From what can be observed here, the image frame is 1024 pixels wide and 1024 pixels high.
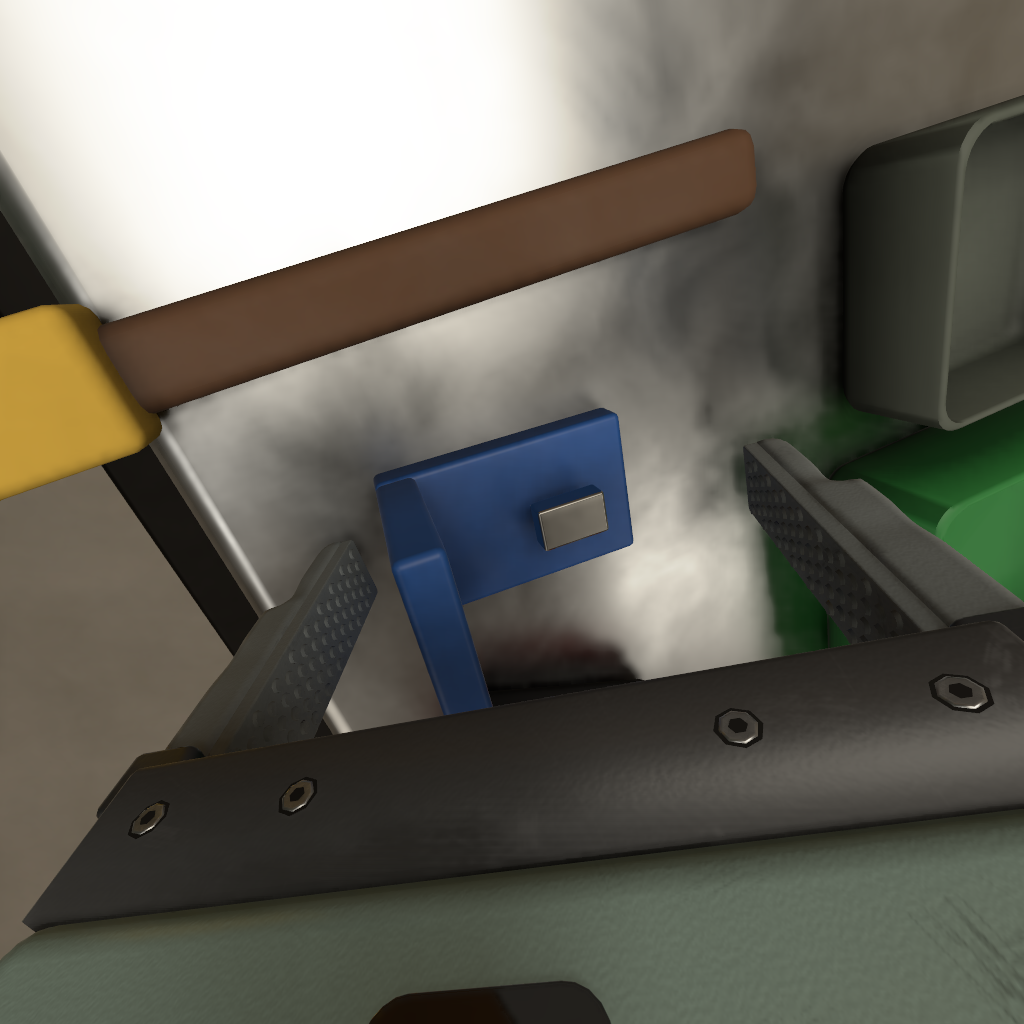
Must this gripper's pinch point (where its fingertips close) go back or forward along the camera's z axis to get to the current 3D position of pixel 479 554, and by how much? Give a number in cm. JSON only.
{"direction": "forward", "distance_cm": 2.1}

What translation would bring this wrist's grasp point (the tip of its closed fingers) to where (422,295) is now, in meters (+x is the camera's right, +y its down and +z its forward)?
(-0.032, -0.059, -0.016)

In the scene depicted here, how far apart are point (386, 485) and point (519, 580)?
57 millimetres

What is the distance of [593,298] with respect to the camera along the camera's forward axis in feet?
0.546

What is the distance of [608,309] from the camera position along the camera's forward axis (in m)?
0.169

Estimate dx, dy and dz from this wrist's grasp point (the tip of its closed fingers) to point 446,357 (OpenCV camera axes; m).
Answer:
(-0.029, -0.050, 0.007)

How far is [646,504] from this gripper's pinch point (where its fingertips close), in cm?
6.4

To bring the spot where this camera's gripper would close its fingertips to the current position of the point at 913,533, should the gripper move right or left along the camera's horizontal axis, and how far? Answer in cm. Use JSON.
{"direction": "right", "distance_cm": 5.9}

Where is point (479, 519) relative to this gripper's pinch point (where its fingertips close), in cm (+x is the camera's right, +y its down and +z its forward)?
(-2.0, -0.1, 1.7)

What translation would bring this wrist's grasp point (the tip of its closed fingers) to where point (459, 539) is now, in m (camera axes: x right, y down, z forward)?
(-0.026, 0.005, 0.017)

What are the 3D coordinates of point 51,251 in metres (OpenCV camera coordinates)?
(-0.108, -0.061, 0.125)

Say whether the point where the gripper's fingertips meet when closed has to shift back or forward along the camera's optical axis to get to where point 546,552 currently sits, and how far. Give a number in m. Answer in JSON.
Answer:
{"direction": "forward", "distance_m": 0.029}

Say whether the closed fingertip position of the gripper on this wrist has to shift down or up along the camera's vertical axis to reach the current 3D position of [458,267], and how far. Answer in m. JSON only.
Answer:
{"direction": "up", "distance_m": 0.066}

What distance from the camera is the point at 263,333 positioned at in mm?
129

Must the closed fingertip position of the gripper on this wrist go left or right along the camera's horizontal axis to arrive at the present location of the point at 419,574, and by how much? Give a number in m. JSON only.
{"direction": "left", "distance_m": 0.029}

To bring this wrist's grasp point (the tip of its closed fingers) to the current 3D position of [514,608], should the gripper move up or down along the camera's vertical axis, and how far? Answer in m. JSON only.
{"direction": "down", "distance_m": 0.033}

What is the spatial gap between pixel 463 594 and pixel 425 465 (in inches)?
1.79

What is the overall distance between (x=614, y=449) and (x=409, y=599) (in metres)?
0.091

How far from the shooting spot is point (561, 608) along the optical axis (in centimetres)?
20.7

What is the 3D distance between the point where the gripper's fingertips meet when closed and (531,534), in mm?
25
